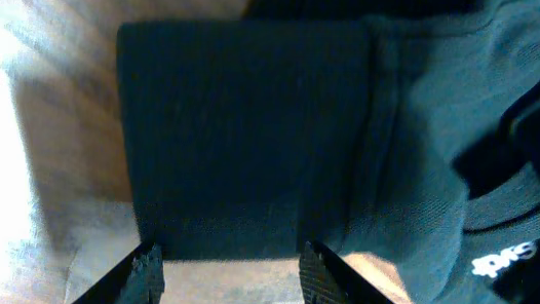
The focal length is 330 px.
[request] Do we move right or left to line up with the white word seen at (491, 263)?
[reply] right
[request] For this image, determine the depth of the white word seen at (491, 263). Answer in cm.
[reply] 13.0 cm
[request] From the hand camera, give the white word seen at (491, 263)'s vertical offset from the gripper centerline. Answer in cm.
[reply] down by 2.9 cm
